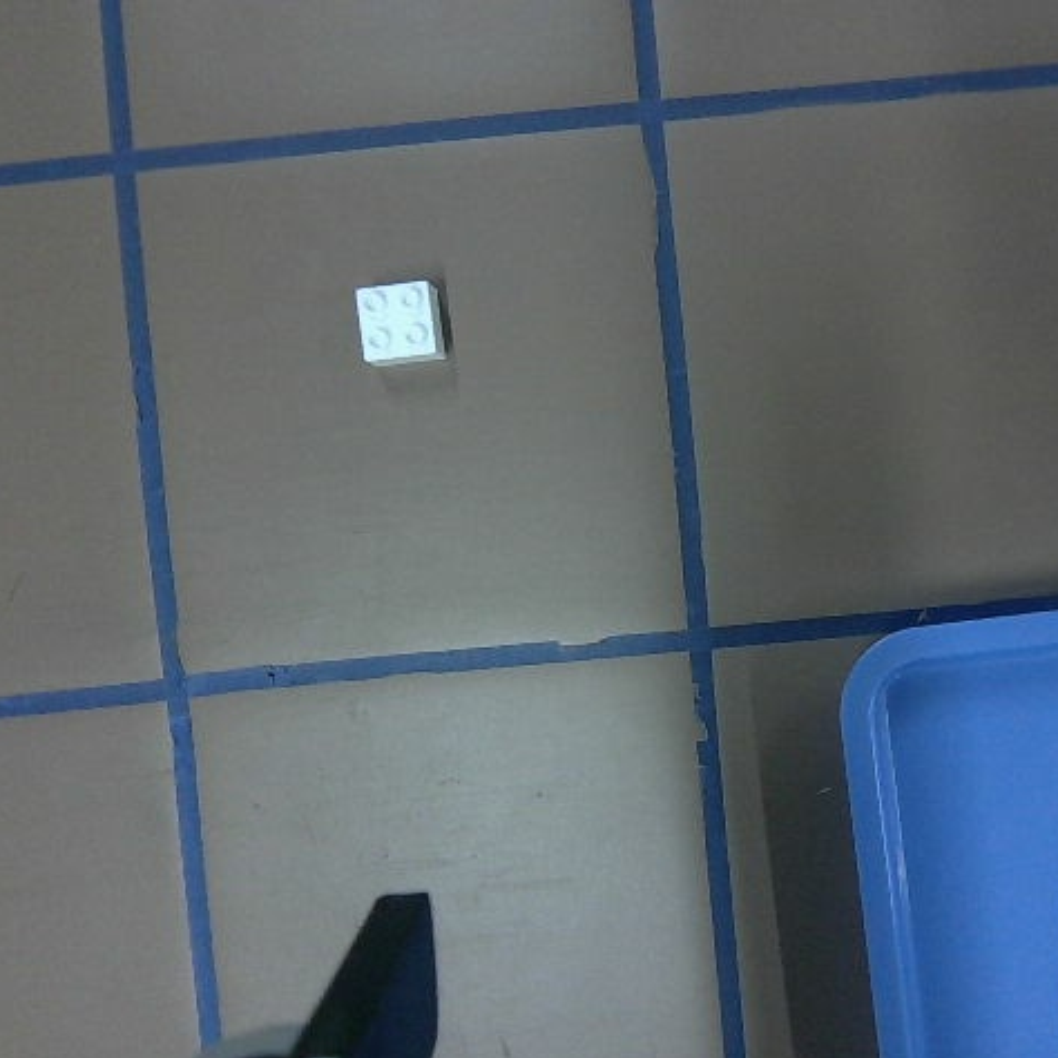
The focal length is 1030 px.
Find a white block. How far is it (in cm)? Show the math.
Location: (400, 322)
Edge pixels: (359, 328), (441, 318)
Apparent size = √((441 − 359)² + (328 − 318)²) = 83 px
Real size ≈ 3.6 cm
Distance = focal length × real size ÷ apparent size = 1030 × 3.6 ÷ 83 = 44.7 cm
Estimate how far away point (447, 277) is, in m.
0.468
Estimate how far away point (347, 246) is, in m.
0.467
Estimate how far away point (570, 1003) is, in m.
0.474
